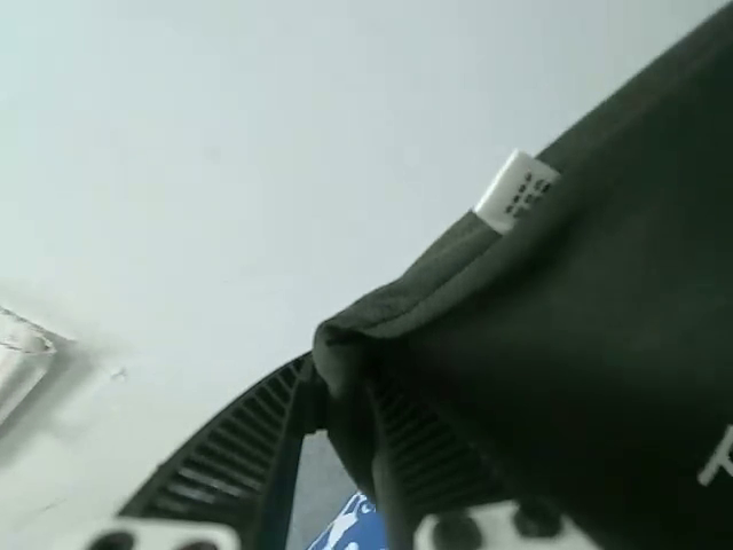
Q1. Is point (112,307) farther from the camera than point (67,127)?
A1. yes

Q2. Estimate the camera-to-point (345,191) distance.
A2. approximately 464 millimetres

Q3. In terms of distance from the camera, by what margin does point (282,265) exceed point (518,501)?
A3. approximately 405 millimetres

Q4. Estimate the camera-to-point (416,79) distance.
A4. approximately 432 millimetres

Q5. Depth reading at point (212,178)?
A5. approximately 440 millimetres

